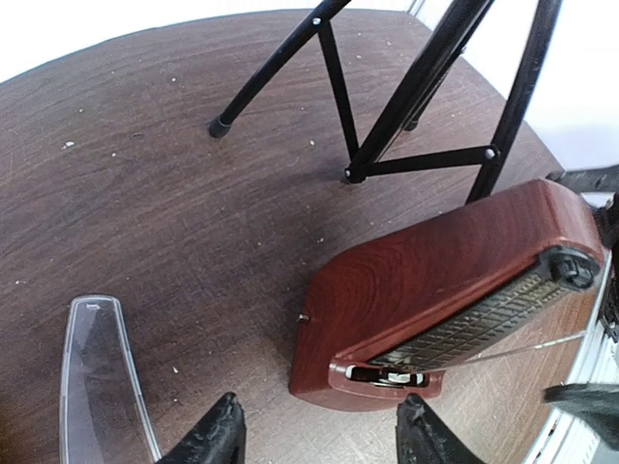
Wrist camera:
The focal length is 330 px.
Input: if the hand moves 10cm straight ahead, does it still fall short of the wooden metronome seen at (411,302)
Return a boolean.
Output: False
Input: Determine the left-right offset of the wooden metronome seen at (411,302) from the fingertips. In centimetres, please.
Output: 3.7cm right, approximately.
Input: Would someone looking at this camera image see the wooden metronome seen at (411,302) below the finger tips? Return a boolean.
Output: False.
